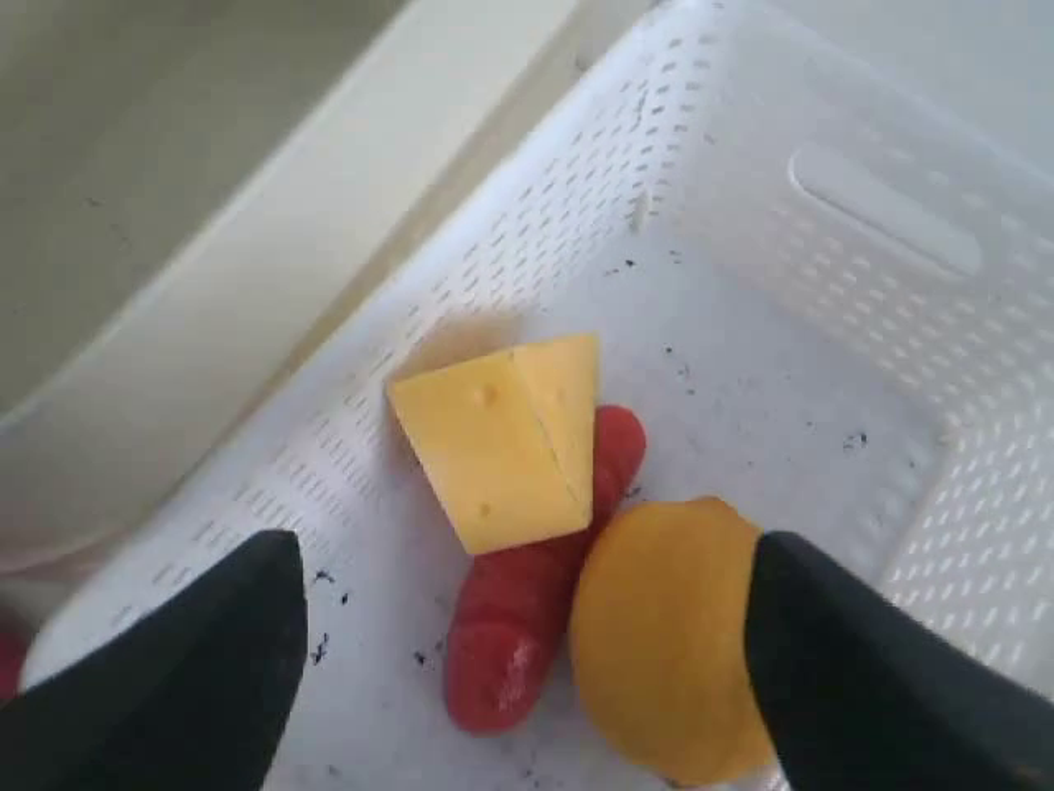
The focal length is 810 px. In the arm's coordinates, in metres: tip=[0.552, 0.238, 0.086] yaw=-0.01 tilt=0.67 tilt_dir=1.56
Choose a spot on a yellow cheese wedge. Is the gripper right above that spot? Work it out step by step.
Yellow cheese wedge: pixel (496, 424)
Going straight down, the gripper lands at: (519, 605)
Error right in the image: about -0.006 m
Error up in the image: about 0.039 m
Image right, in the arm's axes = (cos(yaw), sin(yaw)) = (cos(-0.01), sin(-0.01)) = (1.000, -0.010)
Image up, in the arm's axes = (-sin(yaw), cos(yaw)) = (0.010, 1.000)
Move = error right * image right + error up * image up = -0.006 * (1.000, -0.010) + 0.039 * (0.010, 1.000) = (-0.006, 0.039) m
Goal = tip + move = (0.552, 0.238) + (-0.006, 0.039) = (0.546, 0.277) m
Distance to move = sqrt((-0.006)^2 + 0.039^2) = 0.039 m
Lined up (within 0.02 m)? 0.039 >= 0.02, so no
